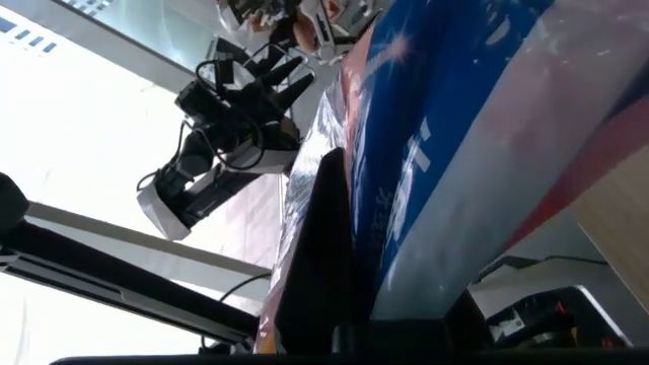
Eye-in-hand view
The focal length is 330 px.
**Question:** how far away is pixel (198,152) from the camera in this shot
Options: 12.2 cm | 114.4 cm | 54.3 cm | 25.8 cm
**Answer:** 54.3 cm

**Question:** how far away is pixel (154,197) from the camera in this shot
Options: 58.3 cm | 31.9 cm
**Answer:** 58.3 cm

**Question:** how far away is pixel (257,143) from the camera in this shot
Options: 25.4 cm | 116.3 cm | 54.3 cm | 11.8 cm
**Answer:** 54.3 cm

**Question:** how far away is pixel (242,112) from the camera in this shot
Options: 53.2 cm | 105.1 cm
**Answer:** 53.2 cm

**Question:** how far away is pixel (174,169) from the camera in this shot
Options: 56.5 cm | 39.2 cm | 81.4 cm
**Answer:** 56.5 cm

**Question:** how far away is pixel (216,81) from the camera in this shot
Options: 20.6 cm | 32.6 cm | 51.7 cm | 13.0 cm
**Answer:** 51.7 cm

